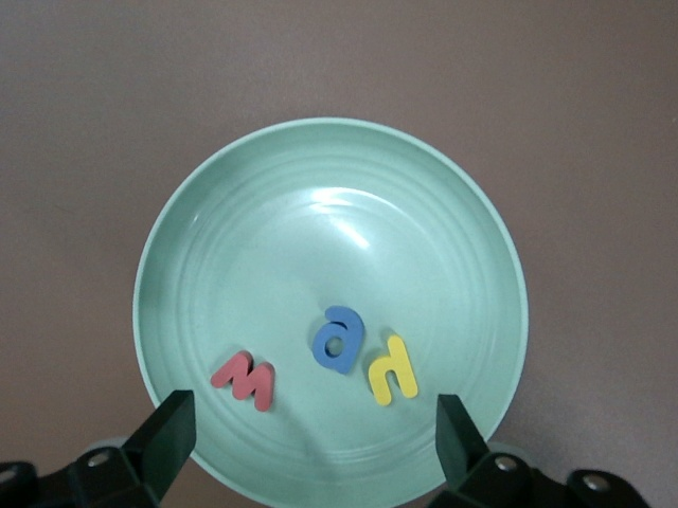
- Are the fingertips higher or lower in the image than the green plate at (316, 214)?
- The fingertips are lower in the image.
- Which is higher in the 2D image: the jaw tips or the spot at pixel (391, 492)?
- The jaw tips are higher in the 2D image.
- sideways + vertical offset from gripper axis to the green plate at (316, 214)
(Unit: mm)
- You'd move 4 mm left and 81 mm up.
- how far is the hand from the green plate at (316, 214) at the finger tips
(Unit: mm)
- 109 mm in a straight line.
